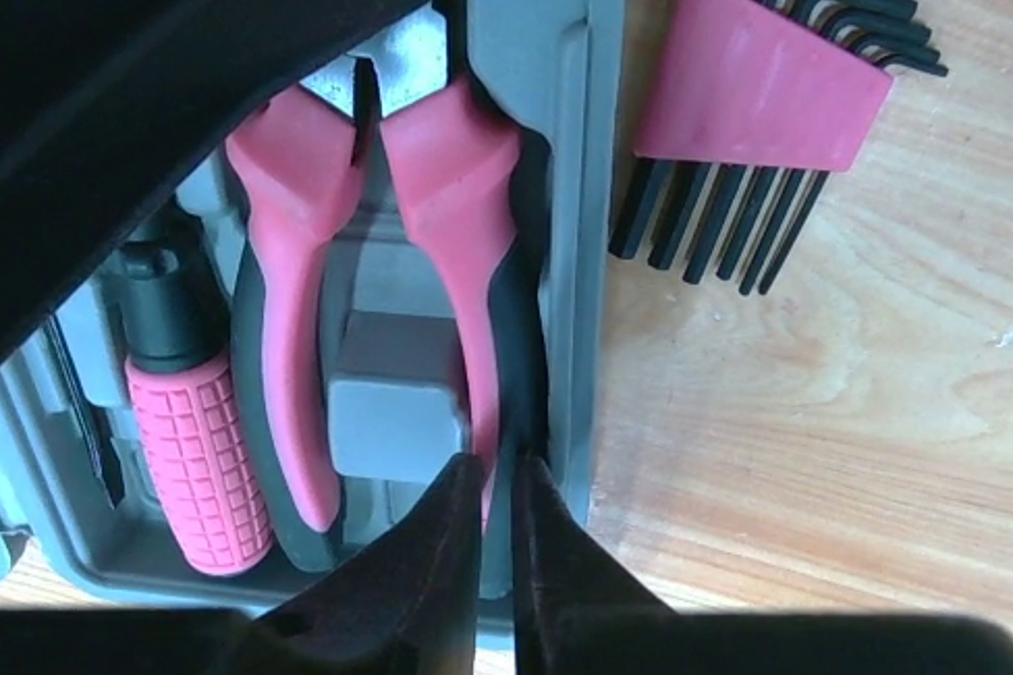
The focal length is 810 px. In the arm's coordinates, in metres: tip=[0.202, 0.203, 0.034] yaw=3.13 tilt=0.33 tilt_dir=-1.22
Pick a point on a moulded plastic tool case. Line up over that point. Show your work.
Moulded plastic tool case: at (34, 455)
Spot straight below the gripper: (517, 397)
Gap right in the image ≈ -0.098 m
Gap up in the image ≈ -0.009 m
Image right, in the arm's axes = (cos(yaw), sin(yaw)) = (cos(3.13), sin(3.13)) = (-1.000, 0.012)
Image up, in the arm's axes = (-sin(yaw), cos(yaw)) = (-0.012, -1.000)
Move = gap right * image right + gap up * image up = -0.098 * (-1.000, 0.012) + (-0.009) * (-0.012, -1.000) = (0.098, 0.008) m
New position = tip + move = (0.202, 0.203) + (0.098, 0.008) = (0.300, 0.211) m
Distance to move = sqrt(0.098^2 + 0.008^2) = 0.098 m
Lined up already (within 0.02 m)? 0.098 >= 0.02, so no
